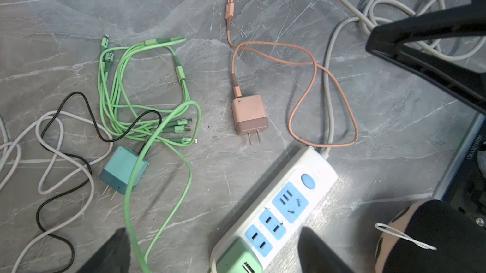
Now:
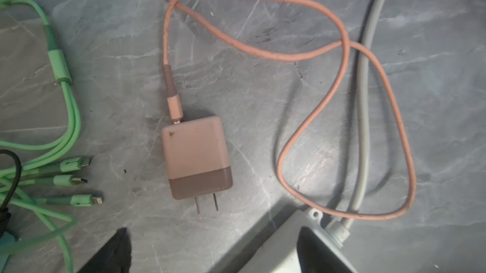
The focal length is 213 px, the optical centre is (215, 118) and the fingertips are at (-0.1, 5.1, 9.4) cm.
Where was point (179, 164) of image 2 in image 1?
[242, 115]
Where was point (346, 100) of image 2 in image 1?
[320, 94]
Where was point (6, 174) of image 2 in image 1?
[153, 122]
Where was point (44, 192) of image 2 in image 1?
[168, 135]
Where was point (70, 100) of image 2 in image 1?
[186, 88]
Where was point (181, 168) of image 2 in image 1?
[243, 116]
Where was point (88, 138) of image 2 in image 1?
[190, 109]
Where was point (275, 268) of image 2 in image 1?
[292, 166]
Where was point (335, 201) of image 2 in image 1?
[320, 144]
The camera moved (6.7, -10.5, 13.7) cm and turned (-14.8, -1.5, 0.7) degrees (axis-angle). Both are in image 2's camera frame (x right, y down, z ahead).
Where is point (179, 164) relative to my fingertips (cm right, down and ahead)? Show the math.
Same point in image 1: (242, 115)
Lens distortion: small
Without the rotation = (242, 115) rotated by (14.8, 1.5, -0.7) degrees = (248, 58)
Parallax in y = 58 − 164 = -106 px
Pixels from centre = 58 − 118 = -60 px
Depth = (focal length × move down − pixels from centre × move ahead) / parallax = (213 × (-10.5) − (-60) × 13.7) / (-106) = (-2236.5 − (-822)) / (-106) = -1414.5 / (-106) = 13.3 cm
Right of the camera ≈ -2.2 cm
Down from the camera ≈ 2.7 cm
From the fingertips = (right, down, depth) − fingertips = (-2.2, 2.7, 13.3) − (-0.1, 5.1, 9.4) = (-2.1, -2.4, 3.9) cm
Between the fingers? no
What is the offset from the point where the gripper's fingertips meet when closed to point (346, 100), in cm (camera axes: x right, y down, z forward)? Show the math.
Same point in image 1: (320, 94)
Lens distortion: small
Without the rotation = (320, 94) rotated by (14.8, 1.5, -0.7) degrees = (334, 33)
Parallax in y = 33 − 100 = -67 px
Pixels from centre = 33 − 118 = -85 px
Depth = (focal length × move down − pixels from centre × move ahead) / parallax = (213 × (-10.5) − (-85) × 13.7) / (-67) = (-2236.5 − (-1164.5)) / (-67) = -1072 / (-67) = 16.0 cm
Right of the camera = (x − centre x) × depth / focal length = (346 − 215) × 16.0 / 213 = 9.8 cm
Down from the camera = (y − centre y) × depth / focal length = (100 − 118) × 16.0 / 213 = -1.4 cm
From the fingertips = (right, down, depth) − fingertips = (9.8, -1.4, 16.0) − (-0.1, 5.1, 9.4) = (9.9, -6.5, 6.6) cm
Between the fingers? no
